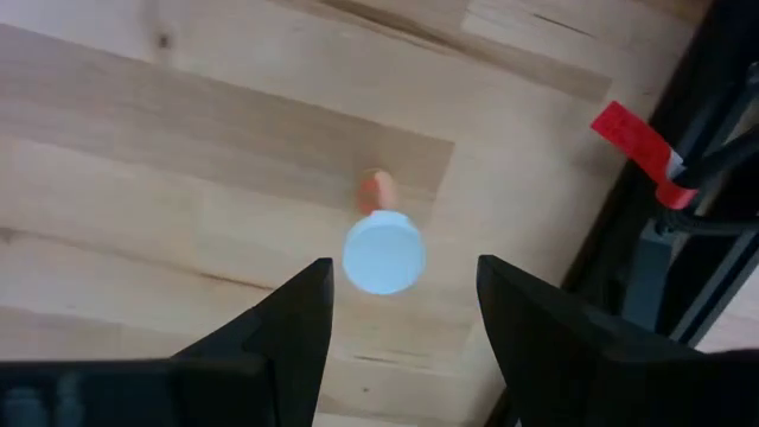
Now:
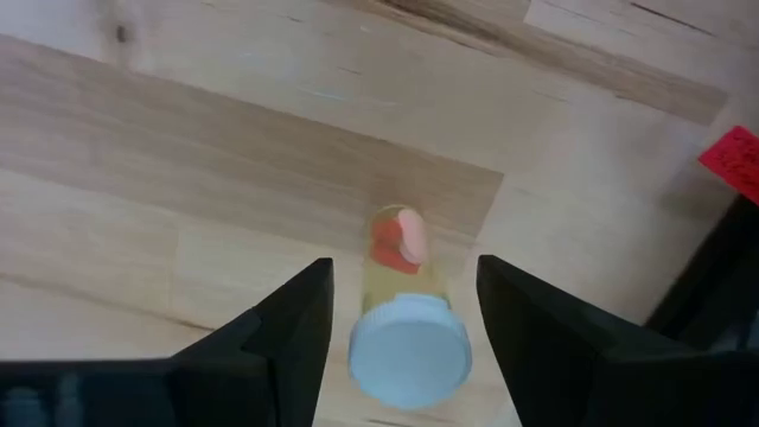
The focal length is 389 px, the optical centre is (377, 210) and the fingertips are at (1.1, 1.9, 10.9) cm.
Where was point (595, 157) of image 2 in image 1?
[522, 128]
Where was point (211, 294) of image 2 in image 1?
[229, 249]
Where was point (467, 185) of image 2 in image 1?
[427, 152]
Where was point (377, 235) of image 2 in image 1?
[359, 193]
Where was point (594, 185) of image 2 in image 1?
[524, 150]
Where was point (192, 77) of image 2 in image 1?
[217, 73]
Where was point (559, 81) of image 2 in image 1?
[490, 72]
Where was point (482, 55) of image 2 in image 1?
[433, 53]
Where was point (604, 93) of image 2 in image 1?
[523, 80]
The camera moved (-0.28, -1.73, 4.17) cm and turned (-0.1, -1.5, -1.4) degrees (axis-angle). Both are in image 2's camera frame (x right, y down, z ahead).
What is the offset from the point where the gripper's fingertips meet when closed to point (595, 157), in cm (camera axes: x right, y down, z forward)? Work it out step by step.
Match in image 1: (522, 128)
Lens distortion: small
Corrected for the turn = (522, 128) rotated by (0.1, 1.5, 1.4) degrees = (536, 130)
Disparity in x = 536 − 595 = -59 px
Pixels from centre = 536 − 377 = 159 px
Depth = (focal length × move right − pixels from centre × move ahead) / disparity = (389 × (-0.28) − 159 × 4.17) / (-59) = (-108.92 − 663.03) / (-59) = -771.95 / (-59) = 13.1 cm
Right of the camera = (x − centre x) × depth / focal length = (595 − 377) × 13.1 / 389 = 7.3 cm
Down from the camera = (y − centre y) × depth / focal length = (157 − 210) × 13.1 / 389 = -1.8 cm
Offset = (right, down, depth) − fingertips = (7.3, -1.8, 13.1) − (1.1, 1.9, 10.9) = (6.2, -3.7, 2.2) cm
Between the fingers? no
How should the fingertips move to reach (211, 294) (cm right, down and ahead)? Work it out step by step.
Match in image 1: (229, 249)
Lens distortion: small
Corrected for the turn = (229, 249) rotated by (0.1, 1.5, 1.4) degrees = (240, 244)
Disparity in y = 244 − 294 = -50 px
Pixels from centre = 244 − 210 = 34 px
Depth = (focal length × move down − pixels from centre × move ahead) / disparity = (389 × (-1.73) − 34 × 4.17) / (-50) = (-672.97 − 141.78) / (-50) = -814.75 / (-50) = 16.3 cm
Right of the camera = (x − centre x) × depth / focal length = (211 − 377) × 16.3 / 389 = -7.0 cm
Down from the camera = (y − centre y) × depth / focal length = (294 − 210) × 16.3 / 389 = 3.5 cm
Offset = (right, down, depth) − fingertips = (-7.0, 3.5, 16.3) − (1.1, 1.9, 10.9) = (-8.1, 1.6, 5.4) cm
Between the fingers? no
